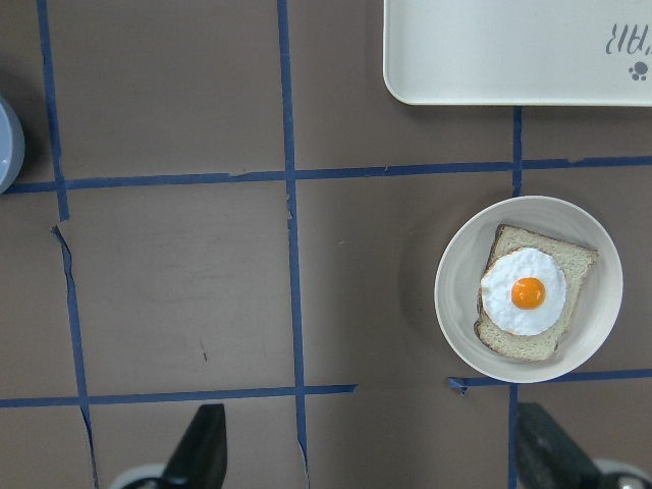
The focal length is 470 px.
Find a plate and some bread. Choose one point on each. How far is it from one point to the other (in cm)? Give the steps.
Plate: at (548, 216), depth ≈ 49.5 cm
Bread: at (574, 259), depth ≈ 49.5 cm
Difference in the image plane ≈ 5.2 cm
Depth difference = 49.5 − 49.5 = 0.0 cm
Total distance = √(difference in the image plane² + depth difference²) = √(5.2² + 0.0²) = 5.2 cm
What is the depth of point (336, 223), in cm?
50.6
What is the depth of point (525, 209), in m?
0.490
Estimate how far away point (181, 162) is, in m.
0.496
